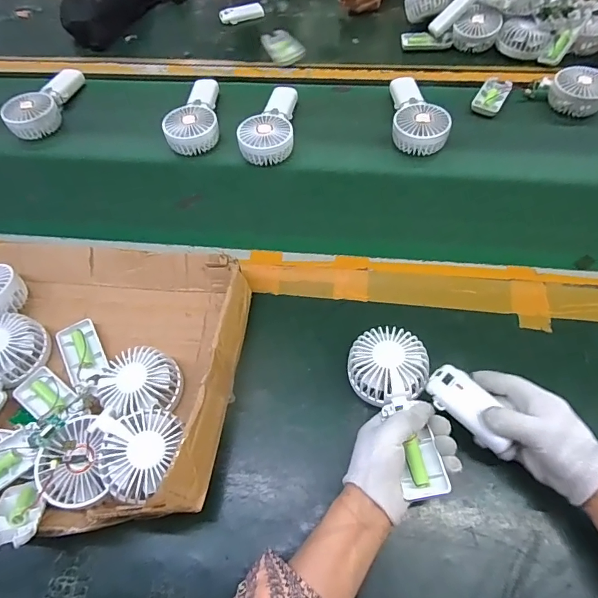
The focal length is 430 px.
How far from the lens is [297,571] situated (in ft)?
1.188

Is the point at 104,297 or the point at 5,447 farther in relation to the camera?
the point at 104,297

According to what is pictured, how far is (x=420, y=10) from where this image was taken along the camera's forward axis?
0.828 m

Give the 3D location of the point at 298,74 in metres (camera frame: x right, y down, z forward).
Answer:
(-0.001, -0.419, 0.803)

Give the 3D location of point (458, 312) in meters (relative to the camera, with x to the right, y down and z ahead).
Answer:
(0.200, 0.017, 0.536)

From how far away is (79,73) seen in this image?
0.816 m

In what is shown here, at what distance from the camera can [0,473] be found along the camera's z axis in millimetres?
442

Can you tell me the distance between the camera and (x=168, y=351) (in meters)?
0.531

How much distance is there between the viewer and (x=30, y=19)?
3.314 ft

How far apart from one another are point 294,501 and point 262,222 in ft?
1.242

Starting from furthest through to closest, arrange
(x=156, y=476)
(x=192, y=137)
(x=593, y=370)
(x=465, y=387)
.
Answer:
(x=192, y=137) > (x=593, y=370) > (x=465, y=387) > (x=156, y=476)

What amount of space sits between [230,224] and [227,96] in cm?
28.9

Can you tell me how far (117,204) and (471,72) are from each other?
0.670 meters

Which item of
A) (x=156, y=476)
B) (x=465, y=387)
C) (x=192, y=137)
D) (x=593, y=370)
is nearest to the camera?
(x=156, y=476)

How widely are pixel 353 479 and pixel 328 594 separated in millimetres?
91

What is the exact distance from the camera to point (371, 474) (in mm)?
383

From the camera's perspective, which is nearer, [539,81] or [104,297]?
[104,297]

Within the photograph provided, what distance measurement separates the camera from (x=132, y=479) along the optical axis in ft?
1.294

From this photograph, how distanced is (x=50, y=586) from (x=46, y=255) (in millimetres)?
397

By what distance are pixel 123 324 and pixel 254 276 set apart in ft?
0.591

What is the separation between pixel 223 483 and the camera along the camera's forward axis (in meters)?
0.453

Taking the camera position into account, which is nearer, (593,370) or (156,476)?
(156,476)

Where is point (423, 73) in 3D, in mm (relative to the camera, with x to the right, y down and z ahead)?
(232, -419, 797)
